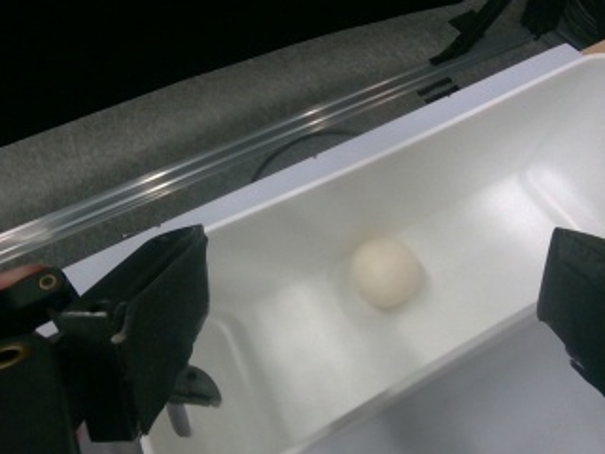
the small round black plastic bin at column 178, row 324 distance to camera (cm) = no small round black plastic bin in this image
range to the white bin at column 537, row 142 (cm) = 25
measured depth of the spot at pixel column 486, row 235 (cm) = 26
